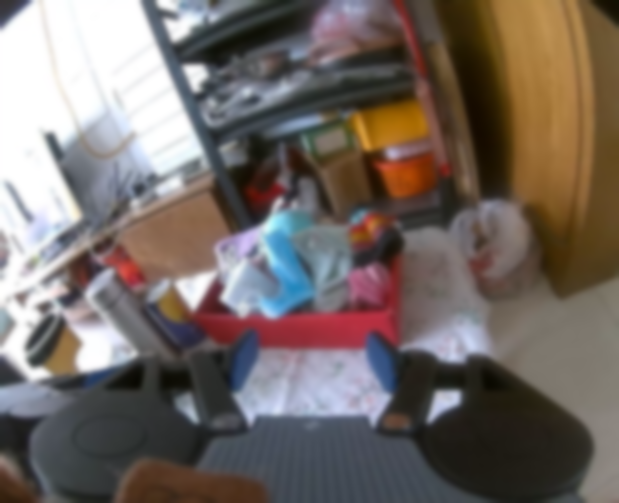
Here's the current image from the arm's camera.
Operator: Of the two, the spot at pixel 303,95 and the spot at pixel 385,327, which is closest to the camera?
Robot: the spot at pixel 385,327
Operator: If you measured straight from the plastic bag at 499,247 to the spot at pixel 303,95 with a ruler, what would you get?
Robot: approx. 540 millimetres
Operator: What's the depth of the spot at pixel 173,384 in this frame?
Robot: approx. 79 millimetres
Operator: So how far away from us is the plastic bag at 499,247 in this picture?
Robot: approx. 511 millimetres
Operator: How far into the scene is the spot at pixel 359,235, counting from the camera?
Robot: approx. 357 millimetres
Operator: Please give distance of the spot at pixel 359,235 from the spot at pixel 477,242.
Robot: approx. 427 millimetres
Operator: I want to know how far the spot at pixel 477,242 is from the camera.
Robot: approx. 615 millimetres
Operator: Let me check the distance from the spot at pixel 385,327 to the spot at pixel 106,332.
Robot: approx. 1267 millimetres
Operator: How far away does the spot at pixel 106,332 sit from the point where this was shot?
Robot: approx. 1039 millimetres
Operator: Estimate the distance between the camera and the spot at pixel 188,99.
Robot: approx. 559 millimetres
